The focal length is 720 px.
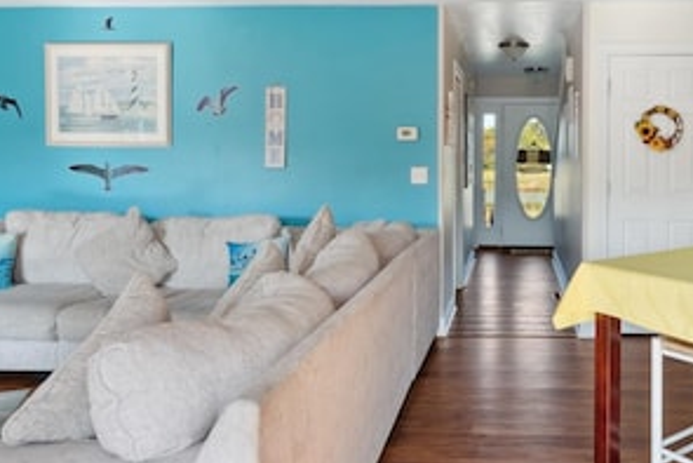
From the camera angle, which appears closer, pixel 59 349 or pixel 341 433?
pixel 341 433

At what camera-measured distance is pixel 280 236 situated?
4.74 meters

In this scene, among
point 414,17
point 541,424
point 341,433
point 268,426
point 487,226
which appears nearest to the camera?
point 268,426

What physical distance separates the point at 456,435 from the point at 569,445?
499mm

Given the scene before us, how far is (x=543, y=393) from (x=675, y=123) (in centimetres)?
245

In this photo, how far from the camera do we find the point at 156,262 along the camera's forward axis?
4.68m

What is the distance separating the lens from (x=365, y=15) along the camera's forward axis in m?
5.31

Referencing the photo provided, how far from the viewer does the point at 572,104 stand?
6.67 m

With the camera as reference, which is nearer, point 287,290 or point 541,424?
point 287,290

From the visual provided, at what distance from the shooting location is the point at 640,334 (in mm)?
5042

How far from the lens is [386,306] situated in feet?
9.15

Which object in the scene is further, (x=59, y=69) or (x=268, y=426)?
(x=59, y=69)

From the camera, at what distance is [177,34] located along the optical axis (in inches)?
220

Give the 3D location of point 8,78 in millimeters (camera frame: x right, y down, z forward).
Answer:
(-2285, -1041, 5860)

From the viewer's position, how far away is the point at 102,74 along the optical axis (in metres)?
5.70

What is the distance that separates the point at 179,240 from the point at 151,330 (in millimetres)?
3337

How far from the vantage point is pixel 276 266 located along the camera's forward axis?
103 inches

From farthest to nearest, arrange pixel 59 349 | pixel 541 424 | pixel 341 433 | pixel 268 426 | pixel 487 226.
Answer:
pixel 487 226 → pixel 59 349 → pixel 541 424 → pixel 341 433 → pixel 268 426

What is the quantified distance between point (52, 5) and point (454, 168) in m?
3.11

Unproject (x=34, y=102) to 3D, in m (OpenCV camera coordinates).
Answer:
(-2.11, -0.88, 5.81)

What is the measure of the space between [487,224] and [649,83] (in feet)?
19.3

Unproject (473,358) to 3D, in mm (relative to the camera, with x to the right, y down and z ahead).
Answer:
(802, 800, 4453)

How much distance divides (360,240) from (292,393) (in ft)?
4.99
